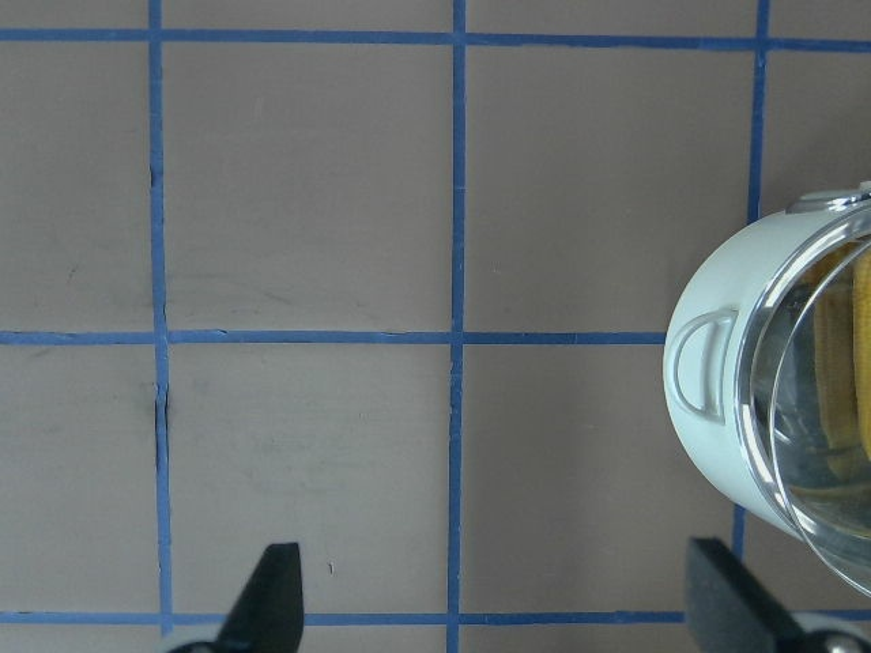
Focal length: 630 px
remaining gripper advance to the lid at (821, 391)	12.8 inches.
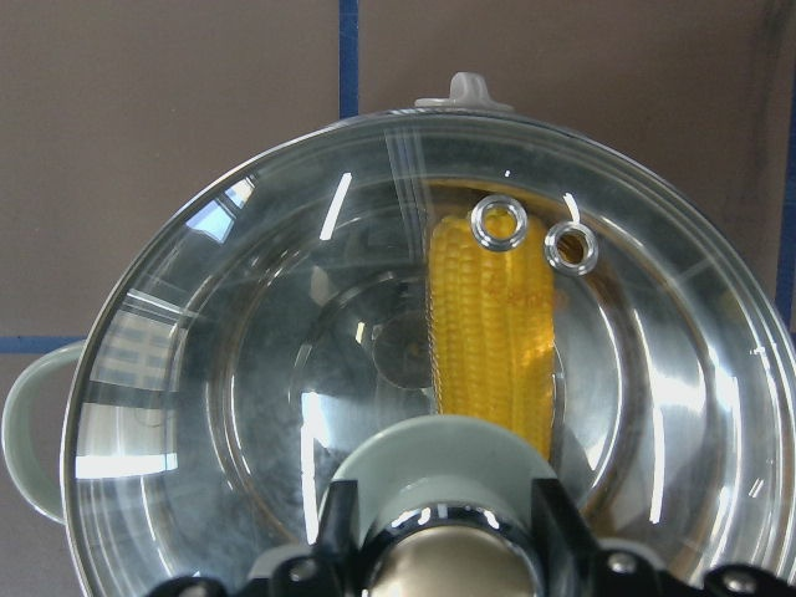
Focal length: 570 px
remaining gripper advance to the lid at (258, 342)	3.7 inches.
